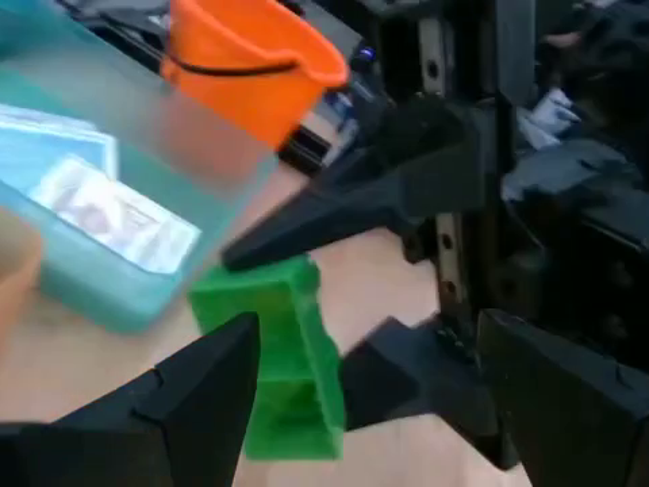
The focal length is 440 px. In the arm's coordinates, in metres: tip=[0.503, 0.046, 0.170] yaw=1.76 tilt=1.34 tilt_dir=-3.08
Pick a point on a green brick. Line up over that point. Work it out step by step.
Green brick: pixel (299, 417)
Where the gripper would land: (309, 387)
Error right in the picture ~ 0.006 m, after correcting for the viewing angle (in raw pixels, the point is left of the landing spot)
Error up in the picture ~ 0.003 m
Picture right, in the arm's axes = (cos(yaw), sin(yaw)) = (cos(1.76), sin(1.76)) = (-0.188, 0.982)
Picture up, in the arm's axes = (-sin(yaw), cos(yaw)) = (-0.982, -0.188)
Move = error right * picture right + error up * picture up = 0.006 * (-0.188, 0.982) + 0.003 * (-0.982, -0.188) = (-0.004, 0.005) m
Target = tip + move = (0.503, 0.046) + (-0.004, 0.005) = (0.499, 0.051) m
Length of the move = sqrt((-0.004)**2 + 0.005**2) = 0.006 m
Lined up before moving (within 0.02 m)? 0.006 < 0.02, so yes
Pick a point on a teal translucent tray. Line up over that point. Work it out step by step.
Teal translucent tray: pixel (58, 73)
Where the gripper would land: (309, 387)
Error right in the picture ~ -0.199 m
Error up in the picture ~ 0.303 m
Picture right, in the arm's axes = (cos(yaw), sin(yaw)) = (cos(1.76), sin(1.76)) = (-0.188, 0.982)
Picture up, in the arm's axes = (-sin(yaw), cos(yaw)) = (-0.982, -0.188)
Move = error right * picture right + error up * picture up = -0.199 * (-0.188, 0.982) + 0.303 * (-0.982, -0.188) = (-0.260, -0.252) m
Target = tip + move = (0.503, 0.046) + (-0.260, -0.252) = (0.243, -0.206) m
Length of the move = sqrt((-0.260)**2 + (-0.252)**2) = 0.362 m
Lined up before moving (within 0.02 m)? 0.362 >= 0.02, so no
